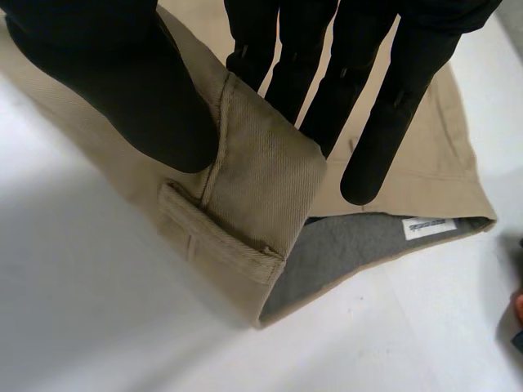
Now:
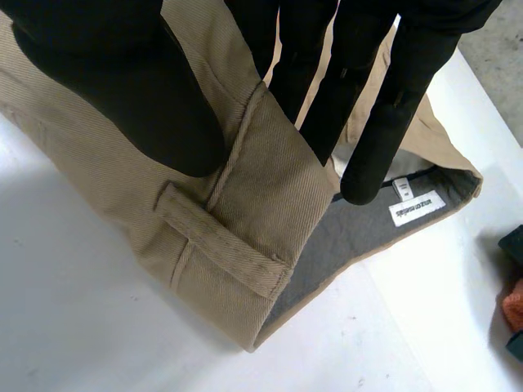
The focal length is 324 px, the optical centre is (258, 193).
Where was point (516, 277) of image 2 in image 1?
out of view
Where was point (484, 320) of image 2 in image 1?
[493, 316]
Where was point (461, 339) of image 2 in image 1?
[466, 332]
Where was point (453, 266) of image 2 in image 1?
[466, 263]
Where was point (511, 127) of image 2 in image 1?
out of view
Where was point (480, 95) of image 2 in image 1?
out of view
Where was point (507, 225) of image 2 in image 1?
out of view
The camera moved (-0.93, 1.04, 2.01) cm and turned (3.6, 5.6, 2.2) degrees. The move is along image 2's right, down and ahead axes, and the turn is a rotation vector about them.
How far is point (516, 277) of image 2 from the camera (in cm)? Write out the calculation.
Match in image 1: out of view, so can't triangulate
Depth by eye ≈ 32.8 cm
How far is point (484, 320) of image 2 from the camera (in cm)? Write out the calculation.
Match in image 1: (493, 316)
Lens distortion: small
Corrected for the turn = (493, 316) rotated by (-3.6, -5.6, -2.2) degrees = (457, 323)
Parallax in x = 457 - 484 = -27 px
Pixels from centre = 457 - 258 = 199 px
Depth = (focal length × move right - pixels from centre × move ahead) / parallax = (324 × (-0.93) - 199 × 2.01) / (-27) = (-301.32 - 399.99) / (-27) = -701.31 / (-27) = 26.0 cm
